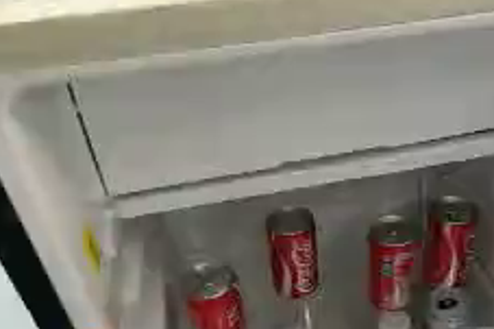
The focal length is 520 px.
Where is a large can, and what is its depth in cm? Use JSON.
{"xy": [394, 247], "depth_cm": 55.6}
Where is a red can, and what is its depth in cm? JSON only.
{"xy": [453, 218], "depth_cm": 58.2}
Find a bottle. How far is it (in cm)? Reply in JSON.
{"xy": [294, 266], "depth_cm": 60.5}
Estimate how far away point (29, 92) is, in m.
0.264
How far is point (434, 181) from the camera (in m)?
0.730
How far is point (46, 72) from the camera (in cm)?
23.5
